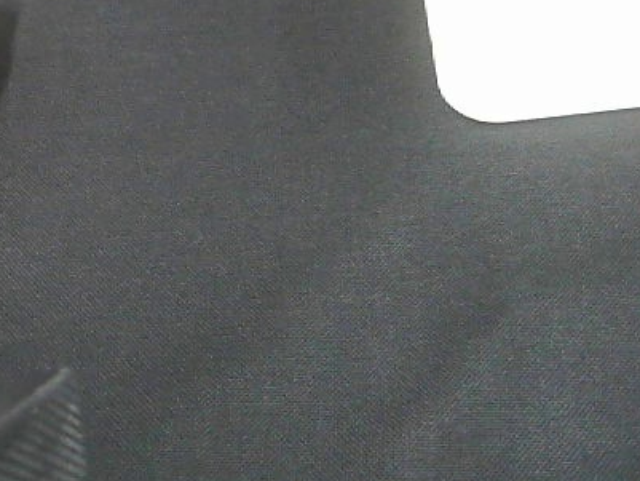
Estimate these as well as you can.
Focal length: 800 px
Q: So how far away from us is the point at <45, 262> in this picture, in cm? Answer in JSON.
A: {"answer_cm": 40.1}
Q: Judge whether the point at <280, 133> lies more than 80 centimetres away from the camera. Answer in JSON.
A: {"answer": false}
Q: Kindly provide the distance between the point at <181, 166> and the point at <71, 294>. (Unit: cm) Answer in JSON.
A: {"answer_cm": 8.7}
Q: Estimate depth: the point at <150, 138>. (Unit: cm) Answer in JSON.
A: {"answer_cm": 44.1}
